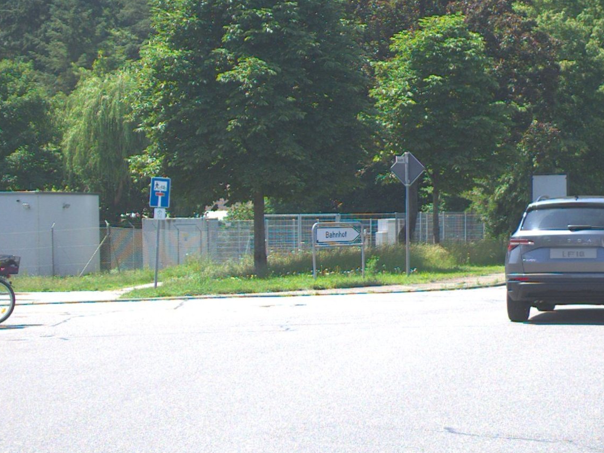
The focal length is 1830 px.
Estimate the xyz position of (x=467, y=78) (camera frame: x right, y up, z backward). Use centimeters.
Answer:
(455, 407, -5040)

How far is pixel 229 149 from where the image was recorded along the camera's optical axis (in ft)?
150

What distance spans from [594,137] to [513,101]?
18.0 metres

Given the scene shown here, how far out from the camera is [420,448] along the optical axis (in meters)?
11.4

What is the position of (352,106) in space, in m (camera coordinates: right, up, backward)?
(1.29, 3.05, -46.93)

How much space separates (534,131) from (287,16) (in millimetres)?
16530

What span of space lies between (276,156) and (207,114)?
1.99 m

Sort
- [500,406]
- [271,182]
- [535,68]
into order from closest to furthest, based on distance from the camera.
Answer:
[500,406]
[271,182]
[535,68]

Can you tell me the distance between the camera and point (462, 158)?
164ft

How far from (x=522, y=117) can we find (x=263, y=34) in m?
9.00

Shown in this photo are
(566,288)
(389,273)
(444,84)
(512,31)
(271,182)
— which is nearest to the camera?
(566,288)

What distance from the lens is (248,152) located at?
4590cm

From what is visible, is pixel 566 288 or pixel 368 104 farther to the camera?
pixel 368 104

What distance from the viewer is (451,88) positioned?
50.0m

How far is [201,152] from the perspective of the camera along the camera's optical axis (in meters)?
45.9

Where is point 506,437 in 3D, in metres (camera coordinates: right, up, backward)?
(1.33, -1.35, -11.81)

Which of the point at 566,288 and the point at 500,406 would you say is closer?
the point at 500,406

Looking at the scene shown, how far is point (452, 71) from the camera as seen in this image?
51.1m

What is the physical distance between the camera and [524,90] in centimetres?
5438

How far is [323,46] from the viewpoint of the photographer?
45.0 m

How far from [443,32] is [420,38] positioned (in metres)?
1.43

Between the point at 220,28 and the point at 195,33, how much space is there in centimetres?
67
